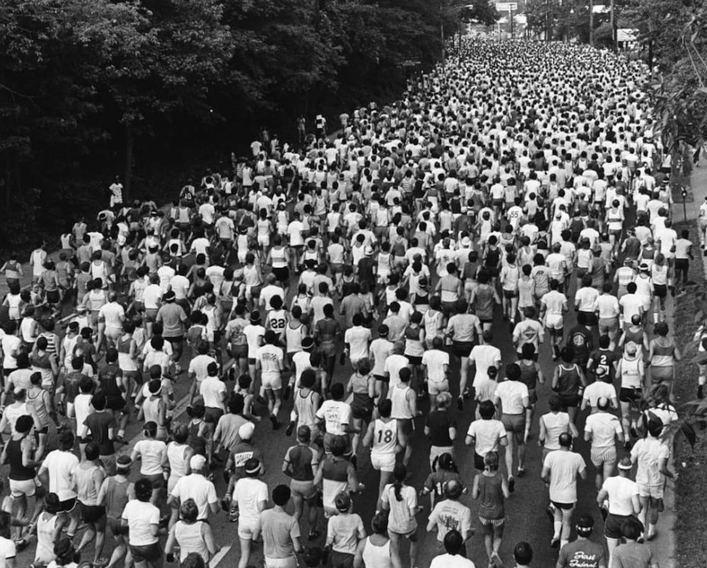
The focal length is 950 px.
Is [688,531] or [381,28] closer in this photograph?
[688,531]

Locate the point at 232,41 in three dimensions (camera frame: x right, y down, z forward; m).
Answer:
(-3.76, -7.52, 29.28)

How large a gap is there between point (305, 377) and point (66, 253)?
8.75 metres

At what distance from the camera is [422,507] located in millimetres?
10385

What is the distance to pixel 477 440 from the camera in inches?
410

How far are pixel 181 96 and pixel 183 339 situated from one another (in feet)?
47.6

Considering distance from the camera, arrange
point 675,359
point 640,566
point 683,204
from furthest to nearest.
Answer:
point 683,204 → point 675,359 → point 640,566

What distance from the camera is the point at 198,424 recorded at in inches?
445

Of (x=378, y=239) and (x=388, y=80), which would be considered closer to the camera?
(x=378, y=239)

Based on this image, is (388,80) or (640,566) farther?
(388,80)

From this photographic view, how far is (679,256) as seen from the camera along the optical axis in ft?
54.3

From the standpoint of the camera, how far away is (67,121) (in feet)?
75.8

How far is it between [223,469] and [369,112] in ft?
95.5

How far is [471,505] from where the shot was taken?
1107cm

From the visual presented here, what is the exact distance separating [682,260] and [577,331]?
467 cm

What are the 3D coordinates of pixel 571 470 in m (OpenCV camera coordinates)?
(2.23, 1.92, 9.71)

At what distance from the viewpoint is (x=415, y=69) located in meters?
59.6

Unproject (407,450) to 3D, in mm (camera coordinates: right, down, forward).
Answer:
(643, 1979, 11244)

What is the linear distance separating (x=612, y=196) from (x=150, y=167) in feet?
61.9

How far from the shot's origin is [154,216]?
20.2m

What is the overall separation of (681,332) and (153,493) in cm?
970

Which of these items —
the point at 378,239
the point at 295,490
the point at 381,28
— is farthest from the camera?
the point at 381,28

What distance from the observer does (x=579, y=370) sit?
474 inches
